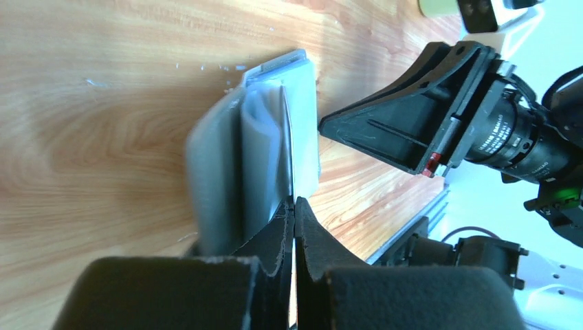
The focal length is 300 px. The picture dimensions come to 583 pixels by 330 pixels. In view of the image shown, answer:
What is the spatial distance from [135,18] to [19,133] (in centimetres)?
6.4

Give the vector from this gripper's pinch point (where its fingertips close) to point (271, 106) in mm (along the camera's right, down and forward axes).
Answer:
(-10, -46, -13)

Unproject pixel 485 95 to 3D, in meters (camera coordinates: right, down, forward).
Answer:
(0.130, -0.050, 0.203)

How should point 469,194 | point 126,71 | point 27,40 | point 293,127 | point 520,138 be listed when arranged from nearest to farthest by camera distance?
point 27,40, point 126,71, point 293,127, point 520,138, point 469,194

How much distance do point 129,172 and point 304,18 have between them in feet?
0.521

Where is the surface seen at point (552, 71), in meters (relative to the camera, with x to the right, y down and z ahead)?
(0.486, -0.184, 0.558)

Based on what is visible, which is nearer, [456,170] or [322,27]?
[322,27]

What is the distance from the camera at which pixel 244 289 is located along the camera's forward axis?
31mm

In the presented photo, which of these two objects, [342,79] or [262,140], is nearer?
[262,140]

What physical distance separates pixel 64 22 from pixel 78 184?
62 millimetres

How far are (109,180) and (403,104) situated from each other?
0.194m

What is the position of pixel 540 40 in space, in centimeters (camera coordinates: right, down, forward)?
(46.6, -24.5, 56.2)

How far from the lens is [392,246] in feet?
1.415

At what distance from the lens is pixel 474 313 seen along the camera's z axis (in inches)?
1.17

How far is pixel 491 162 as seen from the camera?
239 mm

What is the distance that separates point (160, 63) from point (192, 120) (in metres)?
0.031

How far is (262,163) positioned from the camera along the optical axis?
11.9 cm

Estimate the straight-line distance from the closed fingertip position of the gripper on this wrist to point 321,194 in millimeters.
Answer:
119

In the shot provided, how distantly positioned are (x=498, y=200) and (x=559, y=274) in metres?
0.340

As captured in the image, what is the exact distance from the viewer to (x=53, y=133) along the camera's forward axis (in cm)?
11.1

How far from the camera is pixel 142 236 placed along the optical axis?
144mm

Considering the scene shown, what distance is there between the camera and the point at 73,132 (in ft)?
0.382

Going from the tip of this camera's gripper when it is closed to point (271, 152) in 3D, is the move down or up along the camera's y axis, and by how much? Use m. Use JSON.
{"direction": "up", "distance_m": 0.023}

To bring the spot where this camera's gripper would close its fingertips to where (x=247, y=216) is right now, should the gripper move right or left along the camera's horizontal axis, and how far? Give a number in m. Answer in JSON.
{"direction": "left", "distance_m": 0.020}

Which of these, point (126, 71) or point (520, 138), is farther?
point (520, 138)

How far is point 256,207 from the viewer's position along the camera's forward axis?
124 mm

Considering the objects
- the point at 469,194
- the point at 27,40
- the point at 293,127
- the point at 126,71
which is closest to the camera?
the point at 27,40
